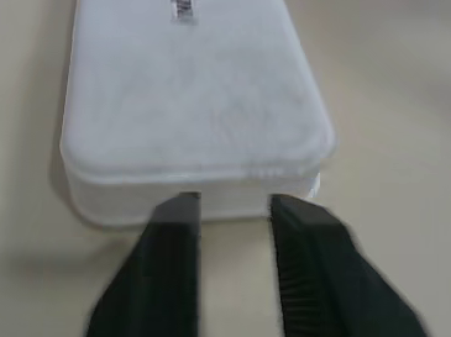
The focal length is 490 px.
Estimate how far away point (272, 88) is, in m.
0.148
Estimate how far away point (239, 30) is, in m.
0.163
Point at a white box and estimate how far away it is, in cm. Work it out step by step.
Pixel: (194, 96)
Edge pixels: (70, 68), (303, 53)
Apparent span = √((303 - 70)² + (68 - 53)²) = 233 px
Physical span ≈ 7.5 cm
Distance = focal length · physical span / apparent span = 490 · 7.5 / 233 = 15.8 cm
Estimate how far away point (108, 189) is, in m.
0.136
